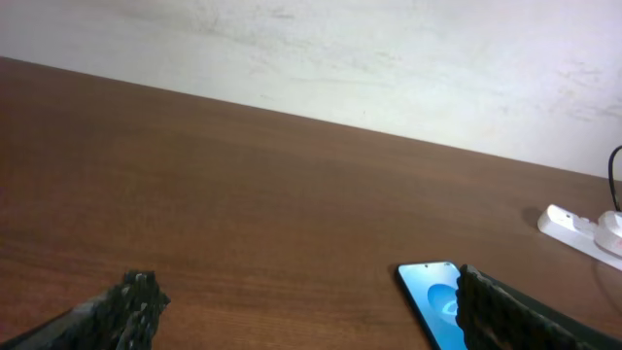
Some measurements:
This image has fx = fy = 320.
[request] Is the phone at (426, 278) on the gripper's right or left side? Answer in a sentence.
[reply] To reach the phone at (426, 278), the hand has to go right.
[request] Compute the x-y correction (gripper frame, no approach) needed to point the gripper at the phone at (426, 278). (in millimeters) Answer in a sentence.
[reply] To center the phone at (426, 278) on the tool axis, the gripper moves 118 mm right and 166 mm down.
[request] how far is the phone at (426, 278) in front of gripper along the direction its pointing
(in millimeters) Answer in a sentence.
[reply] The forward distance from the fingertips along the gripper's pointing direction to the phone at (426, 278) is 174 mm.
